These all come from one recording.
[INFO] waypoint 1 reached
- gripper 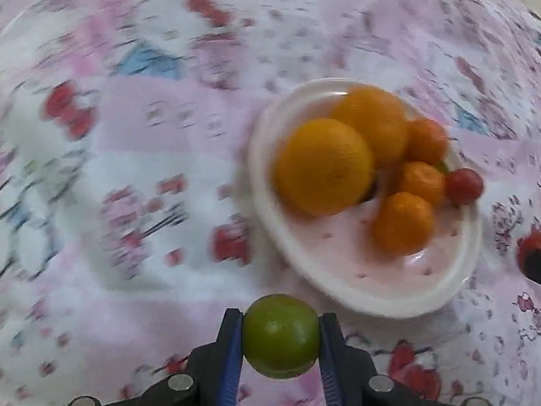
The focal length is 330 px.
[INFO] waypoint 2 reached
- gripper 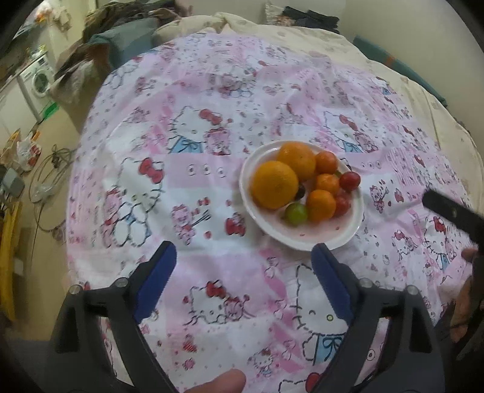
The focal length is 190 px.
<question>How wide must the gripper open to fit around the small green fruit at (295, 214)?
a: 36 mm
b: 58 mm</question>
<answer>a</answer>
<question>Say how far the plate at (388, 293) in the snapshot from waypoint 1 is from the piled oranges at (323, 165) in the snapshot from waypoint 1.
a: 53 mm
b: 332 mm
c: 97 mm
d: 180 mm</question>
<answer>c</answer>
